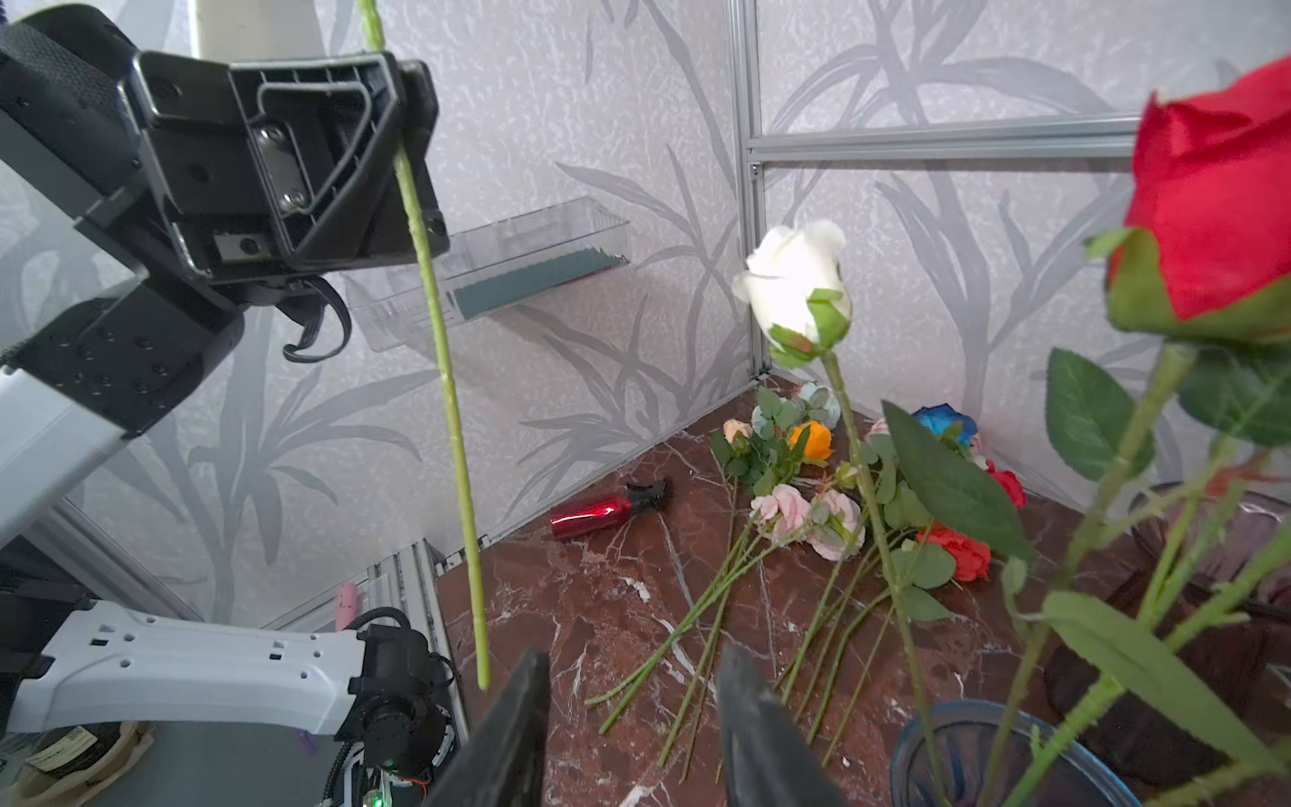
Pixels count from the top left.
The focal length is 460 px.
**How far from the big leaf located at x=965, y=500 is the white rose located at x=795, y=256, in m? Use a full sentence.**
The straight-line distance between the white rose located at x=795, y=256 and the big leaf located at x=965, y=500 is 0.114 meters.

**Quick check: width of the big leaf located at x=965, y=500, in m? Use a full sentence.**
In reality, the big leaf located at x=965, y=500 is 0.024 meters wide.

**which one is more distant the vase located at x=1078, y=783 or the big leaf located at x=965, y=500
Use a full sentence.**
Of the vase located at x=1078, y=783 and the big leaf located at x=965, y=500, the one with the larger depth is the vase.

